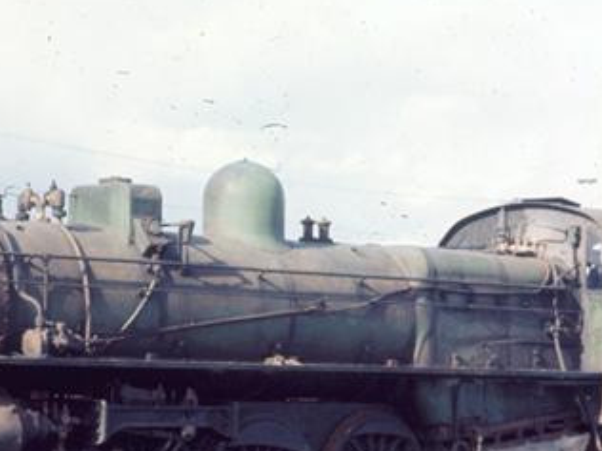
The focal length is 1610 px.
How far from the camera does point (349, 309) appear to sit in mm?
17035

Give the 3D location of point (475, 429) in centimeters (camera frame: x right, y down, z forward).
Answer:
(195, 227, 1783)

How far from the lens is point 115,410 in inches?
593

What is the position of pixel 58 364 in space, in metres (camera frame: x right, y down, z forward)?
(-2.20, 1.26, 14.58)

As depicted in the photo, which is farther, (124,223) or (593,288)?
(593,288)

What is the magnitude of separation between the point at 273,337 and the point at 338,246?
167 cm

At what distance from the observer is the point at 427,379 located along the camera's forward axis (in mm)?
17509

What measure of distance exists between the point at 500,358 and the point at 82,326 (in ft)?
17.8

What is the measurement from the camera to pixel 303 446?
644 inches

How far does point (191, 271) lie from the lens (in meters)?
15.9

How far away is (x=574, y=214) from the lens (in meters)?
19.2

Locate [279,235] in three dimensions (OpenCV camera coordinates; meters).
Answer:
(-0.23, 0.10, 17.18)

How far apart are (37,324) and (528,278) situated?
6.52 metres

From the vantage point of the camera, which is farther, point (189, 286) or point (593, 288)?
point (593, 288)

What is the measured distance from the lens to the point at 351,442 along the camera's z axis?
1695 cm

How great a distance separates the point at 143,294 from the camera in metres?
15.5

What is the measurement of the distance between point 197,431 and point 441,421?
10.4ft

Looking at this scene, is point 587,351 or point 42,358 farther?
point 587,351

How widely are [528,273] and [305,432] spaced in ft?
12.6

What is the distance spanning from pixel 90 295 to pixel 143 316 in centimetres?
61

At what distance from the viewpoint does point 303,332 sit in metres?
16.7
